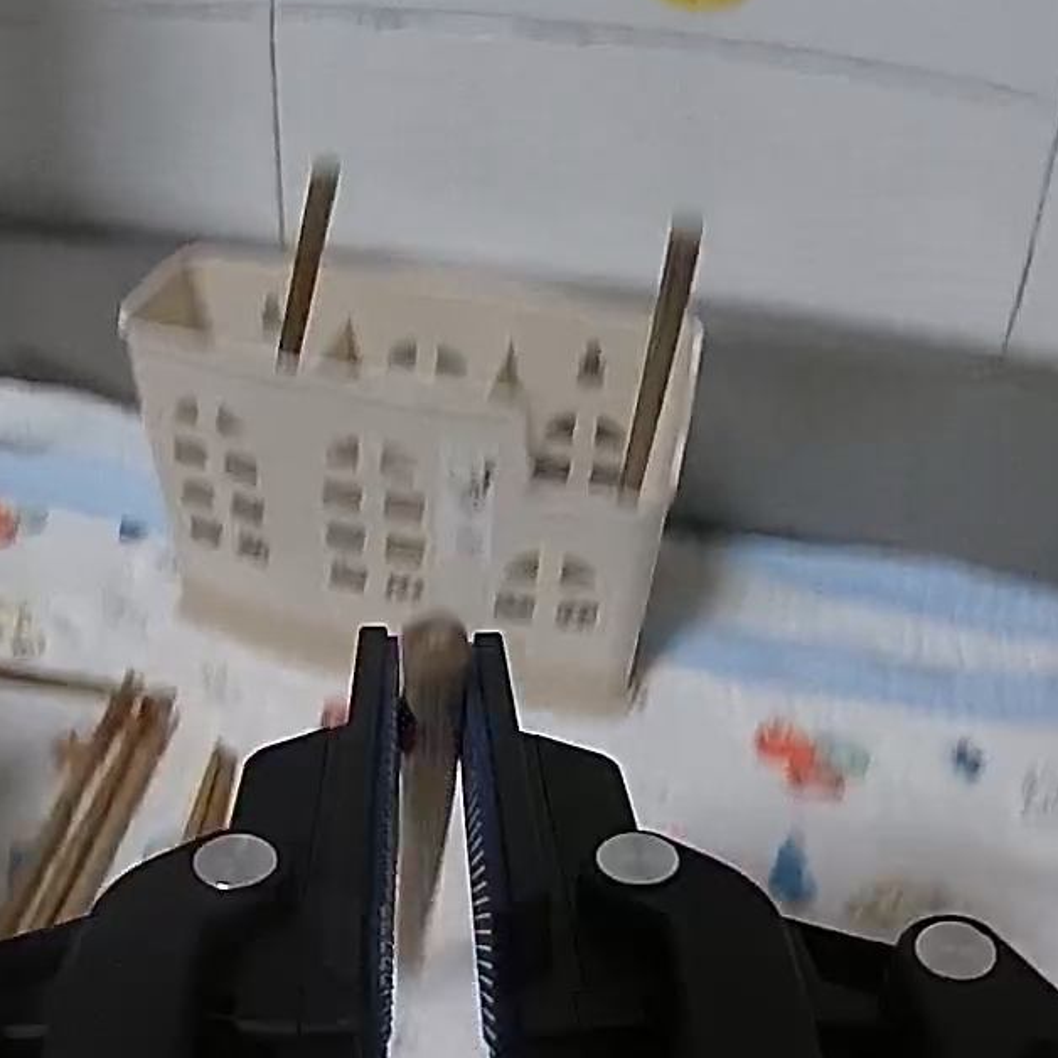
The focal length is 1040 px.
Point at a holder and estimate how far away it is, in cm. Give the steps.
Position in the image: (403, 506)
Opposite edges: (148, 430), (663, 515)
Size in the image = √((663 - 148)² + (515 - 430)²) = 522 px
Physical size ≈ 18.8 cm
Depth = focal length · physical size / size in the image = 1040 · 18.8 / 522 = 37.5 cm
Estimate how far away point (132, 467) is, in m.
0.51
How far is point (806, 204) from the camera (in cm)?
40.2
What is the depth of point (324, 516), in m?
0.37
